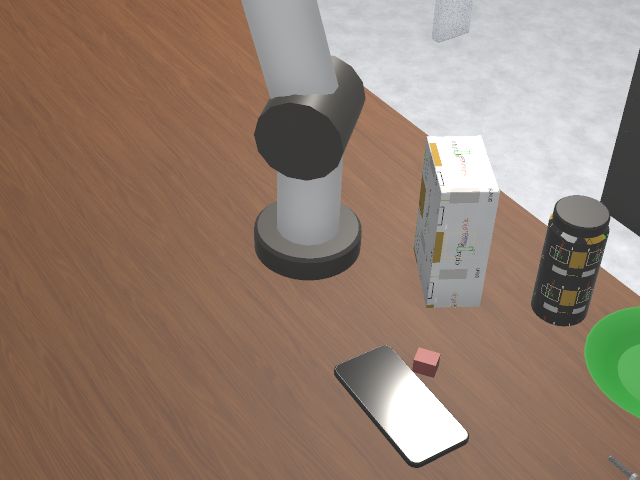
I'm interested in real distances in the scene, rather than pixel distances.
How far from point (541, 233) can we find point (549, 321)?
0.17 m

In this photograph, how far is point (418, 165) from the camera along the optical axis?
1.42 metres

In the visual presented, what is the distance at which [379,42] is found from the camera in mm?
3255

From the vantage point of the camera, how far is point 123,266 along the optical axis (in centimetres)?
124.6

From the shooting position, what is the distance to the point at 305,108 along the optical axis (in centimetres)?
109.0

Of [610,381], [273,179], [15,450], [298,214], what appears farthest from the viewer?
[273,179]

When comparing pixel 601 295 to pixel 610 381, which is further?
pixel 601 295

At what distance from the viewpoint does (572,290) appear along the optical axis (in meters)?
1.15

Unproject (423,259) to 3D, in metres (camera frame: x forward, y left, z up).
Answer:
(1.217, -0.121, -0.023)

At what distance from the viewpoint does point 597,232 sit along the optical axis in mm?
1099

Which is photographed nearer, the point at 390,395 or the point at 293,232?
the point at 390,395

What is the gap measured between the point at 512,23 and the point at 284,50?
2451 millimetres

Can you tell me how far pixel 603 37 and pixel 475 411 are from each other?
98.29 inches

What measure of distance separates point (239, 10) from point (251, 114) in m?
0.32

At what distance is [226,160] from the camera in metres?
1.42

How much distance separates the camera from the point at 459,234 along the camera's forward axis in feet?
3.73

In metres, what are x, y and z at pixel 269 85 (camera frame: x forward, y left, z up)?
(1.116, 0.054, 0.166)
